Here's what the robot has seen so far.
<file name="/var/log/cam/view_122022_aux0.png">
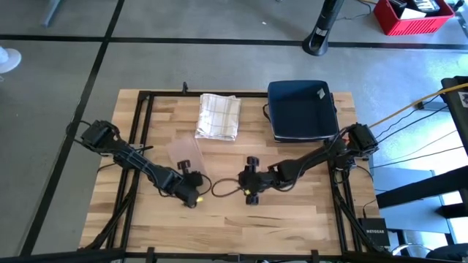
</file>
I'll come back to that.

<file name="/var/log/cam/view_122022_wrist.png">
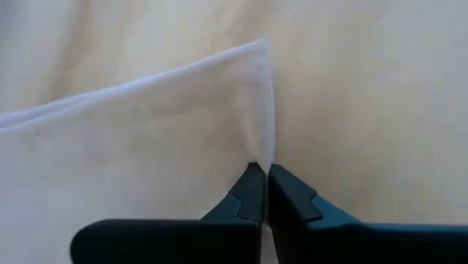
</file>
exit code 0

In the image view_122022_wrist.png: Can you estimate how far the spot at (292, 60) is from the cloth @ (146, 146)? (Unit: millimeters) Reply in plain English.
roughly 84 millimeters

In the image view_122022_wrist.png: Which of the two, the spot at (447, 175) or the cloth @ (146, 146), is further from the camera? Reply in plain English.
The cloth @ (146, 146) sits farther back.

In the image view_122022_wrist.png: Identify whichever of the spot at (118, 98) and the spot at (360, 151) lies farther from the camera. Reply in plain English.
the spot at (118, 98)

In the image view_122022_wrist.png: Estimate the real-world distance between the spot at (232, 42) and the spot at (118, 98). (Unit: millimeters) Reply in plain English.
Roughly 66 millimeters in a straight line.

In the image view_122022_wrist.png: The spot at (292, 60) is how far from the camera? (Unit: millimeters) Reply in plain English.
108 millimeters, roughly.

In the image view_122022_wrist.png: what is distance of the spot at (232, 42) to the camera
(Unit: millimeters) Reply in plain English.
115 millimeters from the camera.

